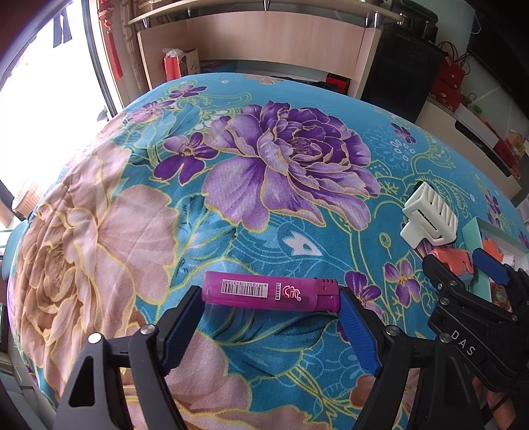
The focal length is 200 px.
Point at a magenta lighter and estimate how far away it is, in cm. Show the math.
Location: (254, 291)
Endpoints: (270, 309), (272, 276)
Size in pixels = √((272 − 270)² + (309 − 276)²) = 33 px
Physical size ≈ 1.8 cm
Distance = focal length × physical size / size in pixels = 200 × 1.8 / 33 = 10.9 cm
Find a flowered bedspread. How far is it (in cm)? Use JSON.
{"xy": [241, 173], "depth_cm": 17.7}
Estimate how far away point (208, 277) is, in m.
0.110
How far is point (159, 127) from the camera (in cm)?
20.9
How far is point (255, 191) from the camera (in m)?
0.169
